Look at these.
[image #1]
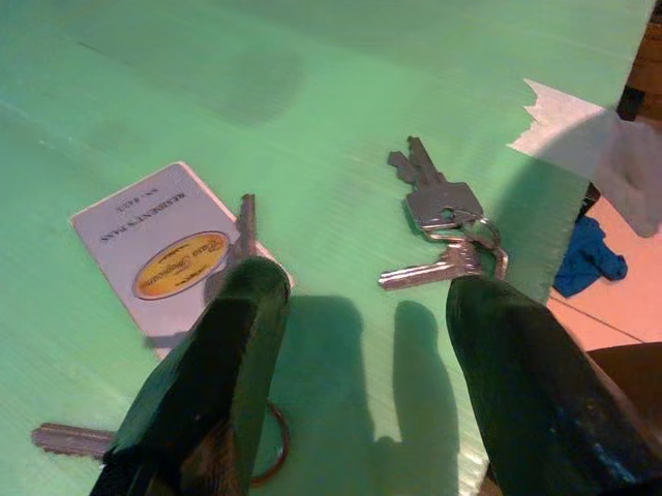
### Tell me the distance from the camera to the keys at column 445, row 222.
15.2 centimeters

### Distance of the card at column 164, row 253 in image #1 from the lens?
15.7 centimeters

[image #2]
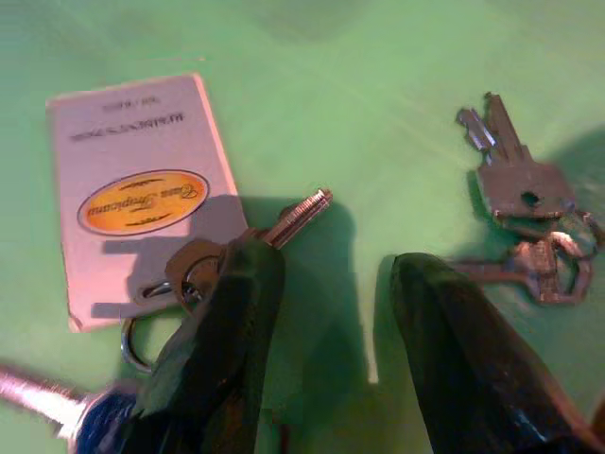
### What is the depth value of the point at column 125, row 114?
12.8 centimeters

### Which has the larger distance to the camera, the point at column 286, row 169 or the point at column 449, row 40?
the point at column 449, row 40

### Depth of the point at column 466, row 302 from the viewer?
7.1 centimeters

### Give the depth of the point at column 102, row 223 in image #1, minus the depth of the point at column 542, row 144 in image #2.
3.9 centimeters

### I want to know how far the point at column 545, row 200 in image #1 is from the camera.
16.3 centimeters

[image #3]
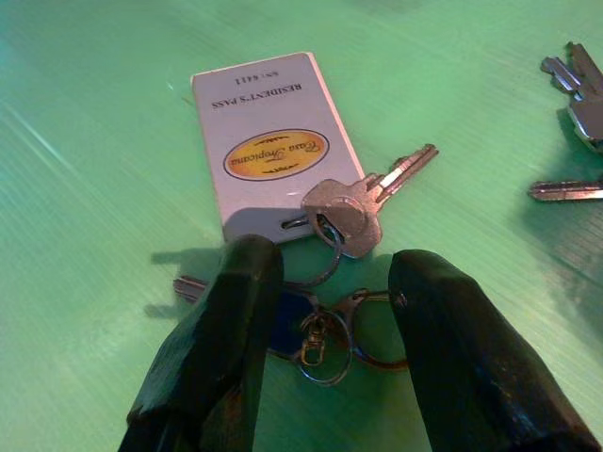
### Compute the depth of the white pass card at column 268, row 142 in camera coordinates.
13.6 centimeters

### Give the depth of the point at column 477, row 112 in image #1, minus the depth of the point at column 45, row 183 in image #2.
7.3 centimeters

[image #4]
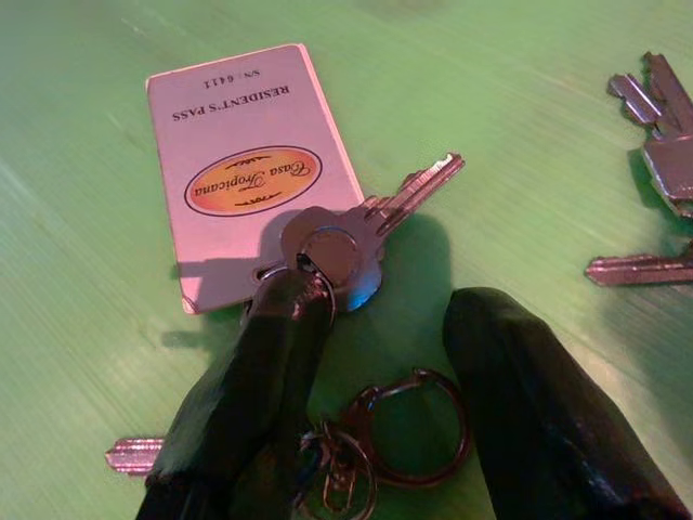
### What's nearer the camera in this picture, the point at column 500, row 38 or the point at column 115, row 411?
the point at column 115, row 411

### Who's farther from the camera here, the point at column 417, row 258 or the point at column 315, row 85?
the point at column 315, row 85

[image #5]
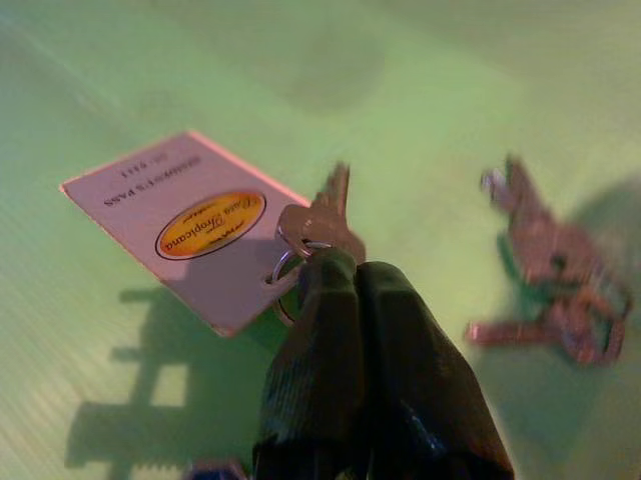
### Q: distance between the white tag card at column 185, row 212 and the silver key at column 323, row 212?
4.7 centimeters

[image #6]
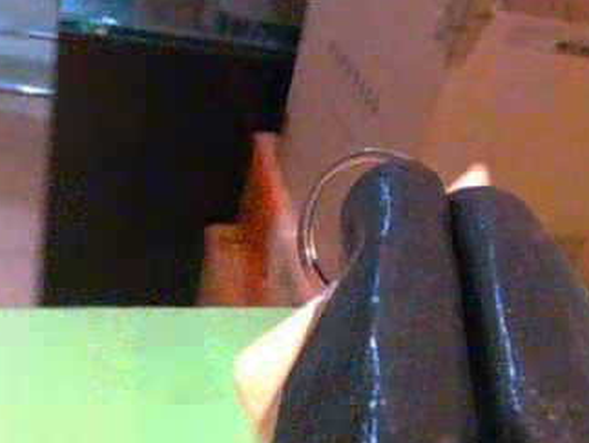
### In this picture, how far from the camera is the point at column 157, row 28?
85.0 centimeters

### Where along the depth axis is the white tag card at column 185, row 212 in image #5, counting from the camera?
13.9 centimeters

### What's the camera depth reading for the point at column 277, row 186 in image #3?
12.7 centimeters

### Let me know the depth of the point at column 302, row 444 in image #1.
12.2 centimeters

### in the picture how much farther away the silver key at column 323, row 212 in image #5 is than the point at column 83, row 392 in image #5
2.9 centimeters

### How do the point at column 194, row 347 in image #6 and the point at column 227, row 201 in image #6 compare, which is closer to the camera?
the point at column 194, row 347 in image #6

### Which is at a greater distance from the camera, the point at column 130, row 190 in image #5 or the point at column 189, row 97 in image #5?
the point at column 189, row 97 in image #5

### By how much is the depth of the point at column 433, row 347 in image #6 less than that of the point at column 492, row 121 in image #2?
6.3 centimeters

